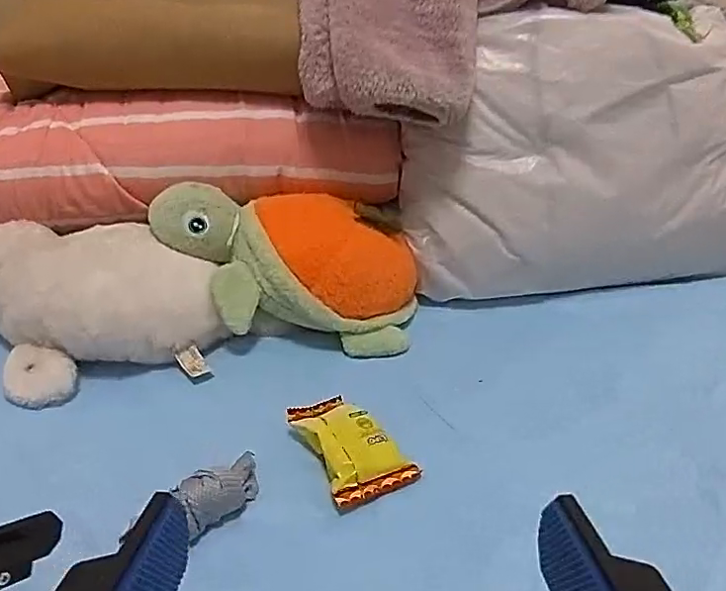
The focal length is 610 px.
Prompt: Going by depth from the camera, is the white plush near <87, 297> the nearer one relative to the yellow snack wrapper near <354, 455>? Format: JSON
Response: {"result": false}

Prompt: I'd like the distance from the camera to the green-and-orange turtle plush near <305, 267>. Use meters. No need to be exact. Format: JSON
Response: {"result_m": 0.52}

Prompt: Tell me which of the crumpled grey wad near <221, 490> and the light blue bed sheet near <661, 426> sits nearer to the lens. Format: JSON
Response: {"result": "crumpled grey wad"}

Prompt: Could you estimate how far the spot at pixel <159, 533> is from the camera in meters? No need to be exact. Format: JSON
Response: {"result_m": 0.10}

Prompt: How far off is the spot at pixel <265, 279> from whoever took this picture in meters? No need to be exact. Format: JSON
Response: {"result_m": 0.53}

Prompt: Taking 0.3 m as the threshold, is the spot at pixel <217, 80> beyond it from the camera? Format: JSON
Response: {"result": true}

